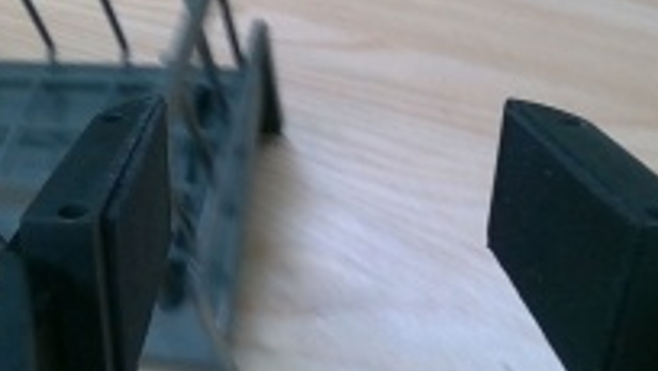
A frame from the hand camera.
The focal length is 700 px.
### please estimate depth for the point at x=433, y=17
[cm] Roughly is fine. Digits only.
29

### Let me know the depth of the point at x=266, y=127. [cm] Roughly is fine. Digits only.
26

### For this photo, is the point at x=382, y=208 or the point at x=398, y=40 closer to the camera?
point at x=382, y=208

### The point at x=511, y=17 and the point at x=482, y=224: which is further from the camera?
point at x=511, y=17

